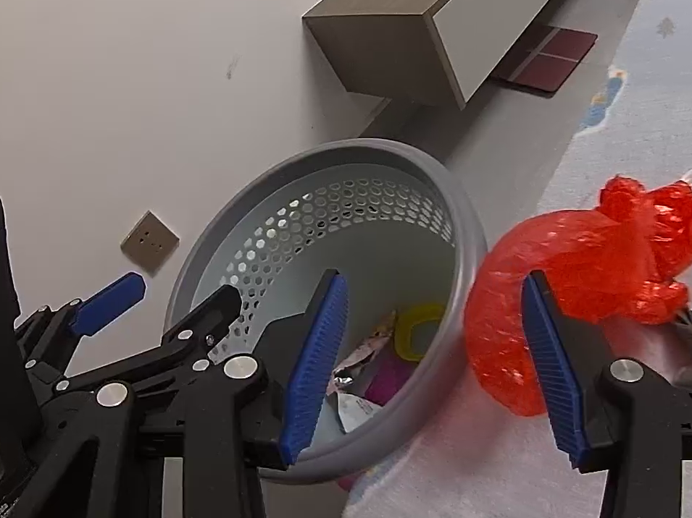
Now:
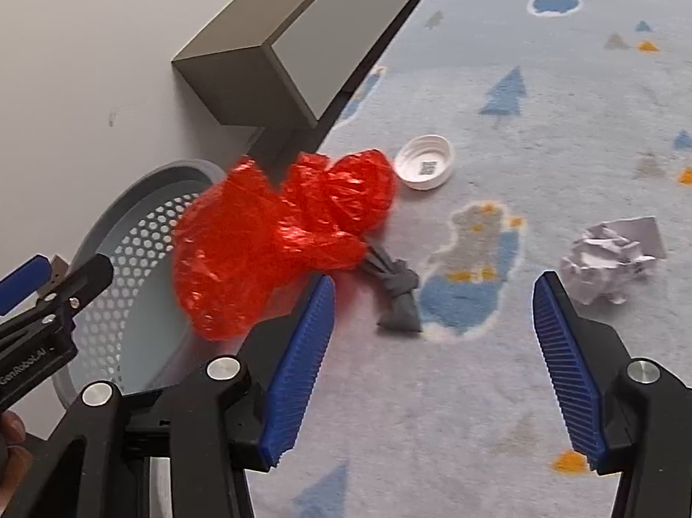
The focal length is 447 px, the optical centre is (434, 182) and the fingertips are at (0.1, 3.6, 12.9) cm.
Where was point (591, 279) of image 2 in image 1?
out of view
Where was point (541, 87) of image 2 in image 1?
out of view
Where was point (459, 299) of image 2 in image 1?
out of view
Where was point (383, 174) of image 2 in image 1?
out of view
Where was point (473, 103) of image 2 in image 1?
out of view
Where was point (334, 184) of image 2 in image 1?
[654, 219]
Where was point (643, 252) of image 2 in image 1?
out of view
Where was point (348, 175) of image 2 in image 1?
[667, 210]
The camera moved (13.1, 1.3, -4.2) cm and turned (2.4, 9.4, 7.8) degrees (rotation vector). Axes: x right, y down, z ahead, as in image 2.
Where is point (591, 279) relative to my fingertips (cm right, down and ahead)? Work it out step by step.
Match in image 1: out of view, so can't triangulate
Depth ≈ 19.4 cm
Right of the camera ≈ 7.3 cm
Down from the camera ≈ 4.5 cm
Offset = (right, down, depth) - fingertips = (7.3, 4.5, 19.4) - (0.1, 3.6, 12.9) = (7.2, 0.9, 6.5) cm
If I closed now, would that point be between the fingertips? no
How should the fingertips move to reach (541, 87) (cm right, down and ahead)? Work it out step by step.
Match in image 1: out of view, so can't triangulate
Depth ≈ 32.3 cm
Right of the camera ≈ 8.1 cm
Down from the camera ≈ -7.2 cm
Offset = (right, down, depth) - fingertips = (8.1, -7.2, 32.3) - (0.1, 3.6, 12.9) = (8.0, -10.8, 19.4) cm
If I closed now, would that point be between the fingertips? no
